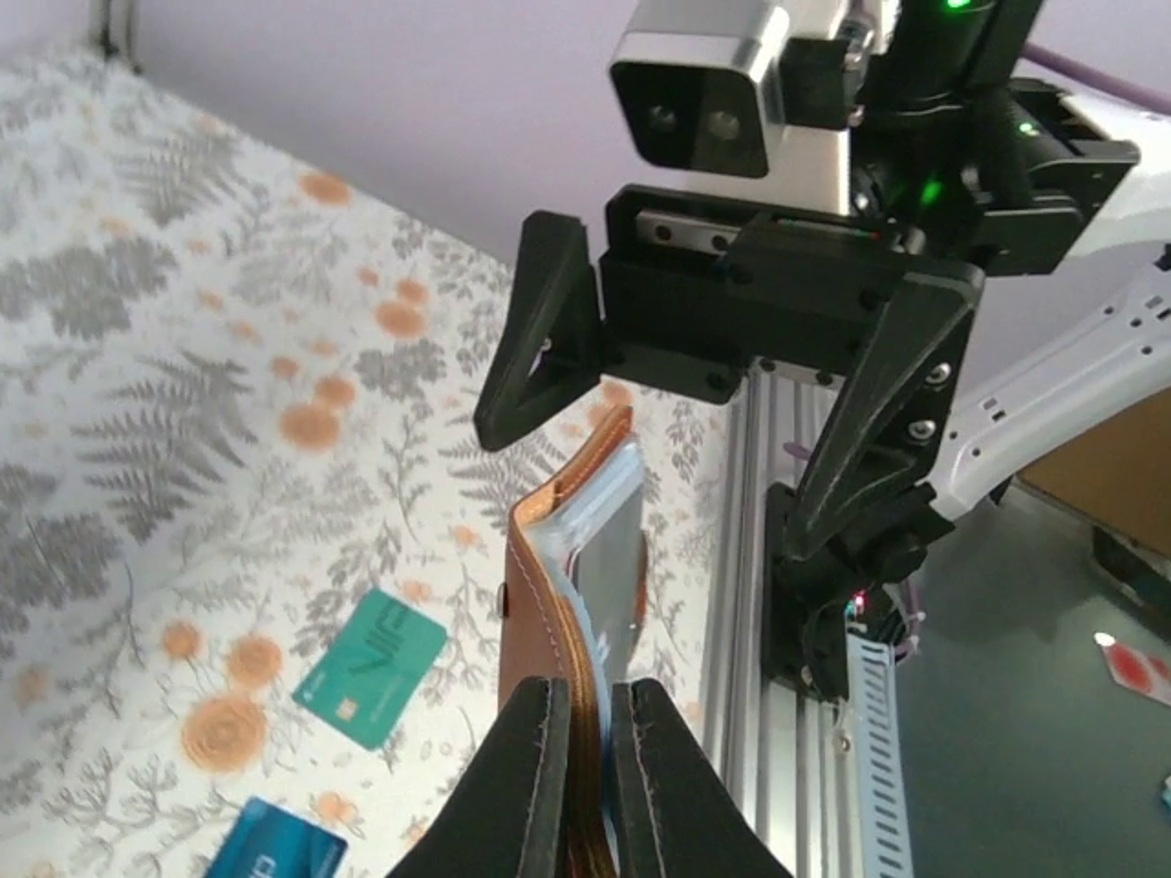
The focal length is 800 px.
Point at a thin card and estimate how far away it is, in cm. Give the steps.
Position in the image: (355, 690)
Edges: (334, 725), (411, 609)
Size in pixels = sqrt((411 - 334)^2 + (725 - 609)^2) = 139 px
Physical size ≈ 8.1 cm
Depth = focal length * physical size / size in pixels = 800 * 8.1 / 139 = 46.6 cm
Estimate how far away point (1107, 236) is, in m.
0.328
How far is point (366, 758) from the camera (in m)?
0.420
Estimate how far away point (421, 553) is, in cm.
51.8
